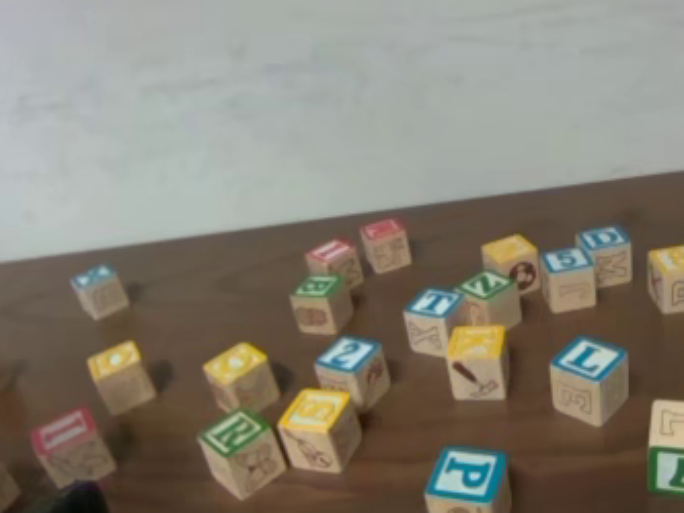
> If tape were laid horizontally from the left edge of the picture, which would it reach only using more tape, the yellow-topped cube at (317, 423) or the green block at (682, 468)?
The green block
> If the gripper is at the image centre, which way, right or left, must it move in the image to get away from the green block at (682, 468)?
Left
